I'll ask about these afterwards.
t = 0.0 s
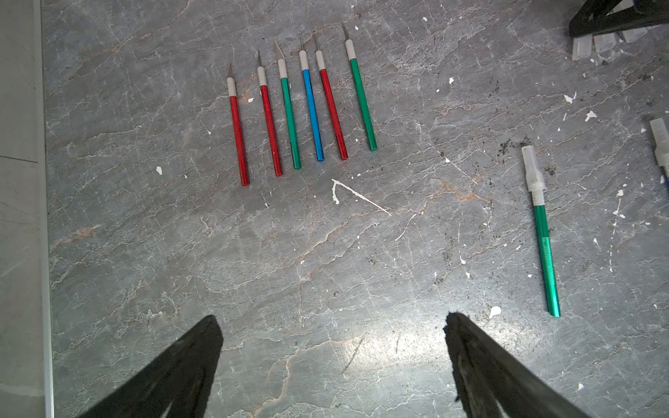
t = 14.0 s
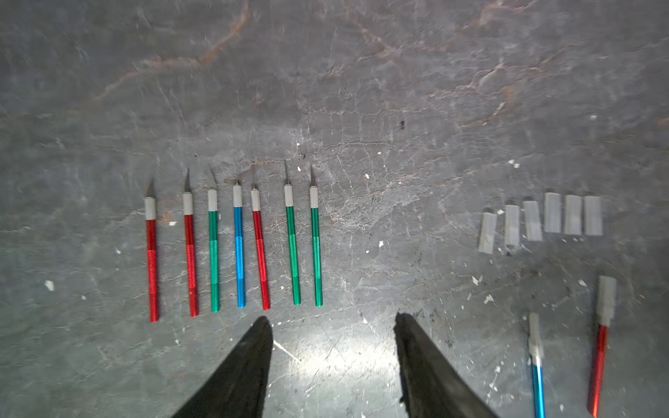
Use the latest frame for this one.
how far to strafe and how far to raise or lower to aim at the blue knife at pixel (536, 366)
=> right by 219 millimeters and down by 176 millimeters
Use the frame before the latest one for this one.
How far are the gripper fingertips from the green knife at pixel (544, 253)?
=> 227 millimeters
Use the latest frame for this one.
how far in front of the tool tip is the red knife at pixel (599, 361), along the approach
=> 92 millimeters
